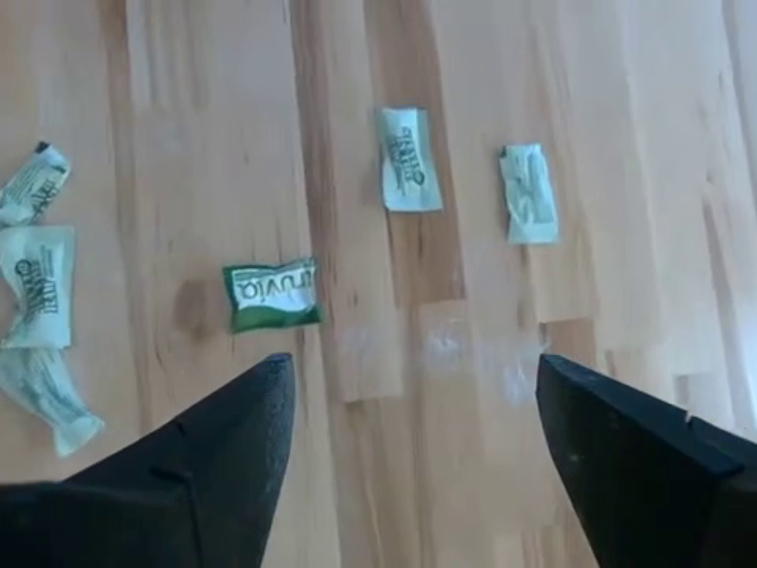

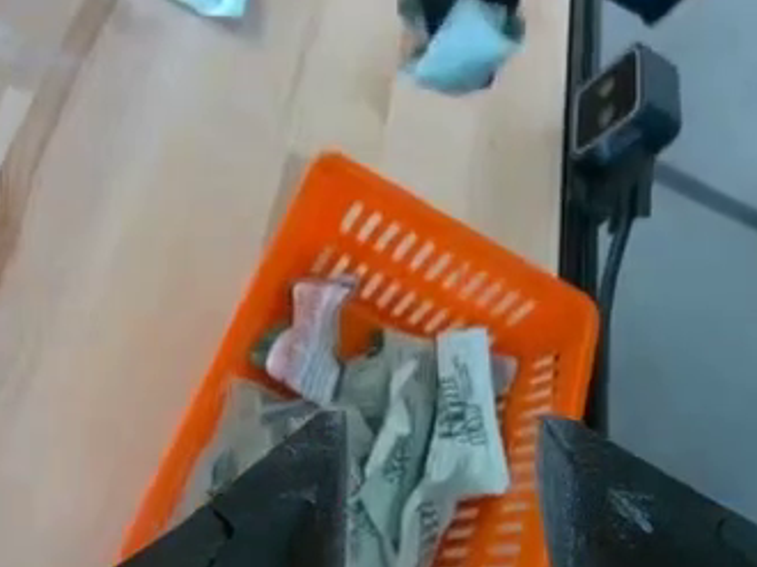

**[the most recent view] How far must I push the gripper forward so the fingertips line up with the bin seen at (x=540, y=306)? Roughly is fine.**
146 millimetres

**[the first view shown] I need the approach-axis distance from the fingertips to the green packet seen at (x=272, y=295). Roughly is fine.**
154 millimetres

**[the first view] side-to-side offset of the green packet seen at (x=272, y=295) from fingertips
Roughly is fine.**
left: 64 millimetres

